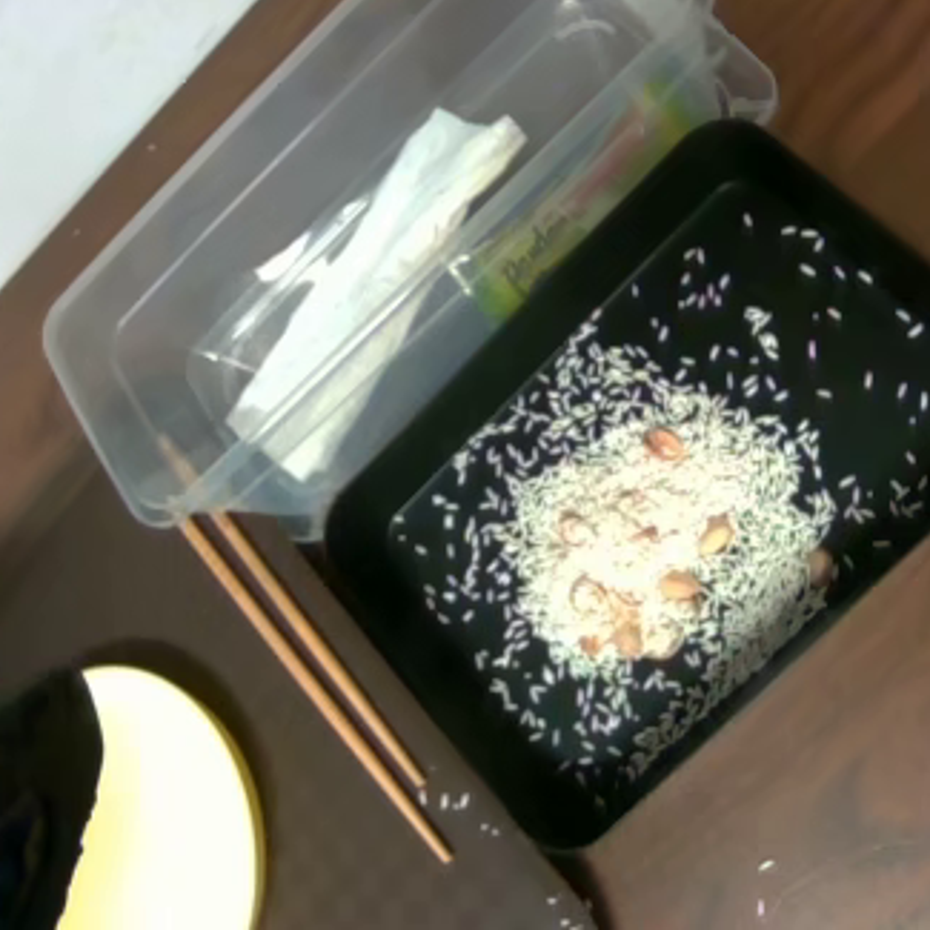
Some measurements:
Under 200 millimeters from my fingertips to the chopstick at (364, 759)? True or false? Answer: false
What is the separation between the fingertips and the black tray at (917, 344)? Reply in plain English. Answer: 336 millimeters from the fingertips.
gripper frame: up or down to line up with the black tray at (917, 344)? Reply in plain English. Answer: Go down.
